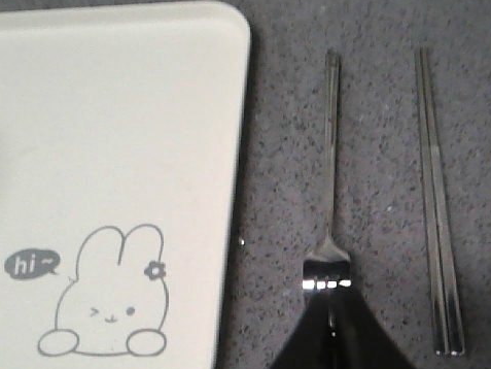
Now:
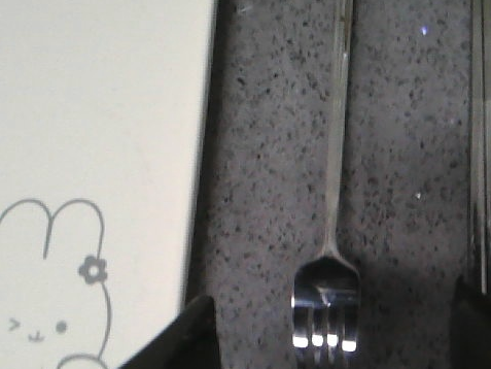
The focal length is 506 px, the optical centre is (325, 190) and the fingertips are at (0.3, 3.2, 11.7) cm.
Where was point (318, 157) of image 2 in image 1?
[317, 188]
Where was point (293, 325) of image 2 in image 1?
[304, 299]
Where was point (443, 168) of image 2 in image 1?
[405, 191]
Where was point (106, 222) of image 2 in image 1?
[165, 237]
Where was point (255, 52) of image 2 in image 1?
[271, 125]
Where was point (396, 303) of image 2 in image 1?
[378, 280]
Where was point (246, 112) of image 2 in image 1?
[265, 162]
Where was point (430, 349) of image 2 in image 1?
[404, 309]
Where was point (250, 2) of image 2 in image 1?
[267, 95]
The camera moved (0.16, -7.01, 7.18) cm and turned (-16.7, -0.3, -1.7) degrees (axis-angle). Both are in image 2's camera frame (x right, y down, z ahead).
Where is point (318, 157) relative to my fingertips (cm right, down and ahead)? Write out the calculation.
In image 1: (317, 188)
Lens distortion: small
Without the rotation = (317, 188) rotated by (16.7, 0.3, 1.7) degrees = (322, 36)
Shift in y = 36 − 157 = -121 px
Pixels from centre = 36 − 190 = -154 px
Depth = (focal length × move down − pixels from centre × move ahead) ÷ shift = (506 × (-7.01) − (-154) × 7.18) ÷ (-121) = (-3547.06 − (-1105.72)) ÷ (-121) = -2441.34 ÷ (-121) = 20.2 cm
Right of the camera = (x − centre x) × depth ÷ focal length = (318 − 325) × 20.2 ÷ 506 = -0.3 cm
Down from the camera = (y − centre y) × depth ÷ focal length = (157 − 190) × 20.2 ÷ 506 = -1.3 cm
Offset = (right, down, depth) − fingertips = (-0.3, -1.3, 20.2) − (0.3, 3.2, 11.7) = (-0.6, -4.5, 8.5) cm
Would closing now pinch that exact spot? no
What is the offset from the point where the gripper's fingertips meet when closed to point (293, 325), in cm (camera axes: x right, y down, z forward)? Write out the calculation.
In image 1: (304, 299)
Lens distortion: small
Without the rotation = (304, 299) rotated by (16.7, 0.3, 1.7) degrees = (306, 149)
Shift in y = 149 − 325 = -176 px
Pixels from centre = 149 − 190 = -41 px
Depth = (focal length × move down − pixels from centre × move ahead) ÷ shift = (506 × (-7.01) − (-41) × 7.18) ÷ (-176) = (-3547.06 − (-294.38)) ÷ (-176) = -3252.68 ÷ (-176) = 18.5 cm
Right of the camera = (x − centre x) × depth ÷ focal length = (293 − 325) × 18.5 ÷ 506 = -1.2 cm
Down from the camera = (y − centre y) × depth ÷ focal length = (325 − 190) × 18.5 ÷ 506 = 4.9 cm
Offset = (right, down, depth) − fingertips = (-1.2, 4.9, 18.5) − (0.3, 3.2, 11.7) = (-1.5, 1.7, 6.8) cm
Would closing now pinch that exact spot? no
